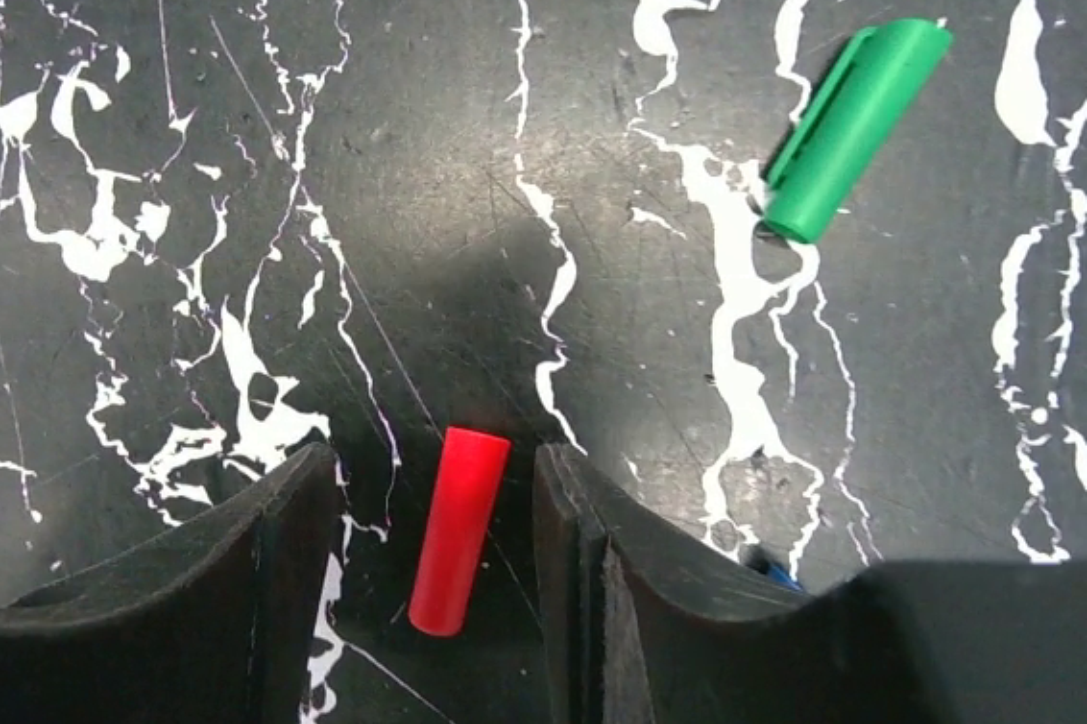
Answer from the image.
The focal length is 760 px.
1. If the frame were rotated by one half-turn, where would the green cap at pixel [888, 60] sit relative to the red cap at pixel [475, 458], right or left?
Left
2. A vertical line sweeps across the photo from right to left. Which does it reach last, the red cap at pixel [475, 458] or the green cap at pixel [888, 60]?
The red cap
